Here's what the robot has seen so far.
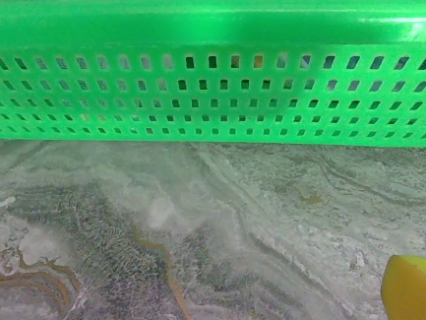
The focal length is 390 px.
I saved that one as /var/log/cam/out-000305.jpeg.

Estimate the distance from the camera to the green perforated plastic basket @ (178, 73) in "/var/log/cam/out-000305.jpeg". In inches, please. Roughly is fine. 5 in.
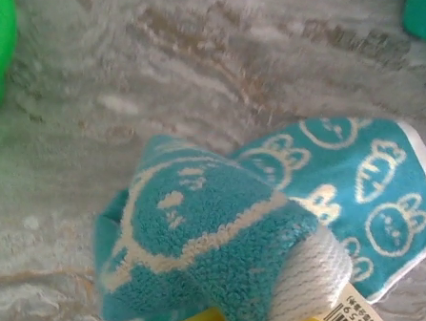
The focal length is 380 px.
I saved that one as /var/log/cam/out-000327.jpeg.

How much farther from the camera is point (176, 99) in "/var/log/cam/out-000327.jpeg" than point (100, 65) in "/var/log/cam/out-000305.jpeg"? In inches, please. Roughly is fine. 8 in.
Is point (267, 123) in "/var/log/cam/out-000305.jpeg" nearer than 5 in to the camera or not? Nope.
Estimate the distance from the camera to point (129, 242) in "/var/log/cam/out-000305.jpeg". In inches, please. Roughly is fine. 6 in.
